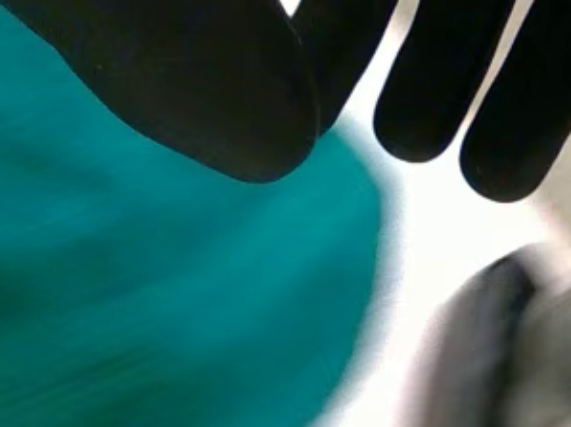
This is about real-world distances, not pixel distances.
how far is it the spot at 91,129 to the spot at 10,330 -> 111 millimeters.
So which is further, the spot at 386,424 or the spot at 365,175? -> The spot at 365,175.
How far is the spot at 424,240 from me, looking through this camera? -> 547 millimeters.
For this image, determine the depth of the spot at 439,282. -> 523 millimeters.
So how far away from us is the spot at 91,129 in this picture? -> 347 millimeters.
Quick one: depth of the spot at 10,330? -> 265 millimeters.
